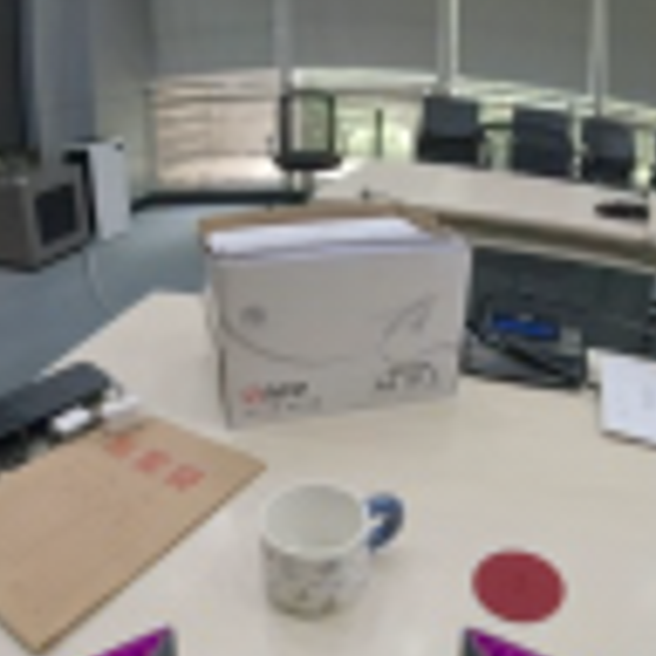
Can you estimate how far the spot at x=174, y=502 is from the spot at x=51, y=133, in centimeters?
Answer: It's about 435.0 cm.
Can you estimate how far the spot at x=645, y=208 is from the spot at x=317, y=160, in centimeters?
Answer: It's about 293.4 cm.
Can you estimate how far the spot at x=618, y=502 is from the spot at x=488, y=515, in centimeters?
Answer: It's about 16.6 cm.
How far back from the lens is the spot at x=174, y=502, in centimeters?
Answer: 60.7 cm or so.
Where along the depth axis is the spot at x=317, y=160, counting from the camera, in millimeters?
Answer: About 4490 mm.
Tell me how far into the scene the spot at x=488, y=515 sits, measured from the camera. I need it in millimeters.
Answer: 595 mm or so.
